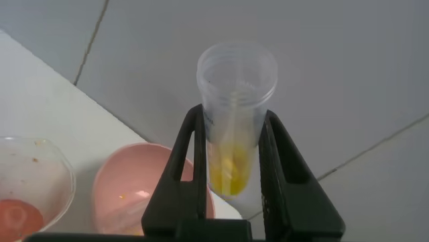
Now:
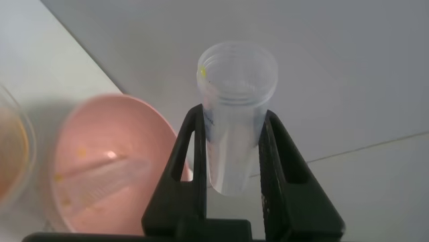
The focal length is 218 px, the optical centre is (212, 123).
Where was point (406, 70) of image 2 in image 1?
[380, 54]
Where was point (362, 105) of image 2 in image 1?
[357, 98]
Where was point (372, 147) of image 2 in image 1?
[393, 135]
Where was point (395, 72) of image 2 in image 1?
[371, 59]
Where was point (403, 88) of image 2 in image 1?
[388, 70]
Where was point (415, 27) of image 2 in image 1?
[364, 19]
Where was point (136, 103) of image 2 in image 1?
[155, 147]
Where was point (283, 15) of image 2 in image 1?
[249, 47]
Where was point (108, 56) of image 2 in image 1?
[135, 119]
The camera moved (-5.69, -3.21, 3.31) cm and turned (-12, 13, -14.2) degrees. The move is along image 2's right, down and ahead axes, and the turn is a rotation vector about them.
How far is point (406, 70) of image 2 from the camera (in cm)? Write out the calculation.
Same point in image 1: (380, 54)
Lens distortion: small
Without the rotation = (380, 54) rotated by (12, -13, 14.2) degrees = (336, 50)
Disparity in x = 336 - 406 = -70 px
Pixels from centre = 336 - 212 = 124 px
Depth = (focal length · move right - pixels from centre · move ahead) / disparity = (218 · (-5.69) - 124 · 3.31) / (-70) = (-1240.42 - 410.44) / (-70) = -1650.86 / (-70) = 23.6 cm
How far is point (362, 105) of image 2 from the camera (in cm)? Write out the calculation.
Same point in image 1: (357, 98)
Lens distortion: small
Without the rotation = (357, 98) rotated by (12, -13, 14.2) degrees = (304, 84)
Disparity in x = 304 - 362 = -58 px
Pixels from centre = 304 - 212 = 92 px
Depth = (focal length · move right - pixels from centre · move ahead) / disparity = (218 · (-5.69) - 92 · 3.31) / (-58) = (-1240.42 - 304.52) / (-58) = -1544.94 / (-58) = 26.6 cm
